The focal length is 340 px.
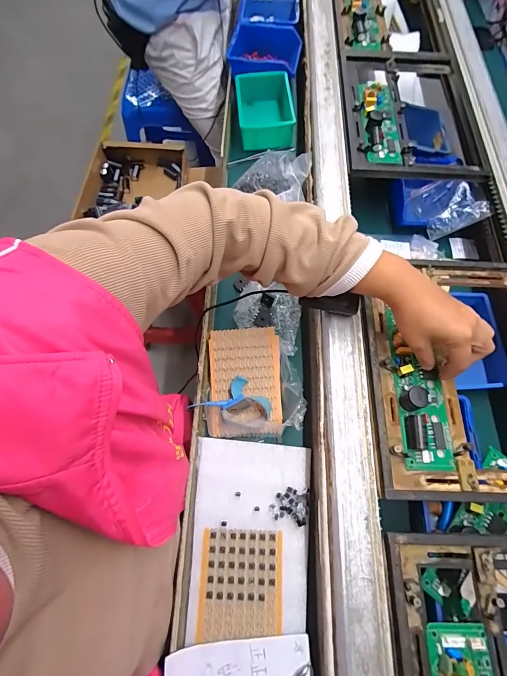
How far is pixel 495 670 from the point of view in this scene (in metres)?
0.31

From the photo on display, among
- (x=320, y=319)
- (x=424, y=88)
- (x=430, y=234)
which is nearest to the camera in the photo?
(x=320, y=319)

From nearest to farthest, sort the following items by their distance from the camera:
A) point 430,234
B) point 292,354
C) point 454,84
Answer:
point 292,354 → point 430,234 → point 454,84

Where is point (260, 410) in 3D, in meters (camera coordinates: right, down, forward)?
(0.009, 0.093, 0.441)

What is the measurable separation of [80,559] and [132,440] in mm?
87

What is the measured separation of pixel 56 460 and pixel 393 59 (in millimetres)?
848

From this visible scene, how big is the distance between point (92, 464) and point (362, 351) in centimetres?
31.6

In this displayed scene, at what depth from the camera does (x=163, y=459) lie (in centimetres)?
30.7

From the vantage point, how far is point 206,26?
894 mm

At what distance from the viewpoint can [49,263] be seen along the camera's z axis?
8.27 inches

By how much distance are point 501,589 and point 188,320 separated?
95.1 cm

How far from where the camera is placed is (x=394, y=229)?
0.64 m

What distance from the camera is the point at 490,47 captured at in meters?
0.92

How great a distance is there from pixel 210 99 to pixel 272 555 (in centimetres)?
108.9

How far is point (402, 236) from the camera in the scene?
63.7cm

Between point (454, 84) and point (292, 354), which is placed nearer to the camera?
point (292, 354)

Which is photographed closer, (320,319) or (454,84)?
(320,319)

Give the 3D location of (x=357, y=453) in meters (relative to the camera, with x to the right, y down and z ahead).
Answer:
(0.111, 0.123, 0.366)

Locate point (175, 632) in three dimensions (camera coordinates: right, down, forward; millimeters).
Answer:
(-78, 293, 342)

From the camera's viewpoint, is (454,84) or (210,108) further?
(210,108)

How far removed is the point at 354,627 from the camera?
1.012 feet

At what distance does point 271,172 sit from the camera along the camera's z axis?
55.0 cm

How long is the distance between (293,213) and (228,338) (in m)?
0.19
